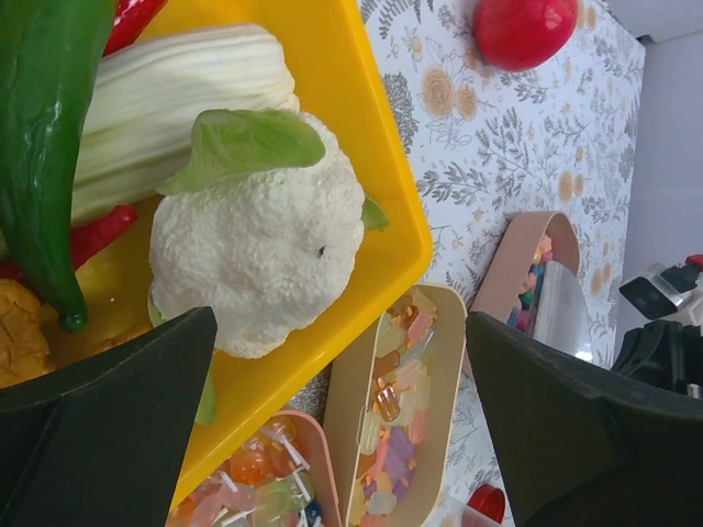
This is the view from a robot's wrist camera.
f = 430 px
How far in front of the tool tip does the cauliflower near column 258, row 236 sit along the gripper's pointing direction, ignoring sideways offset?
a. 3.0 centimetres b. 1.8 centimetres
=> a
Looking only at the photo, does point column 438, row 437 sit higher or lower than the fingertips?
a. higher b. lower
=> b
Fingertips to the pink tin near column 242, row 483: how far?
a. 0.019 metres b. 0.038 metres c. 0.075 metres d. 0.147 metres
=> d
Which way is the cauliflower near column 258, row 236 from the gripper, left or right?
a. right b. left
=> b
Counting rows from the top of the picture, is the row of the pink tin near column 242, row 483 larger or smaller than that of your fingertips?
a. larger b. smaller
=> a
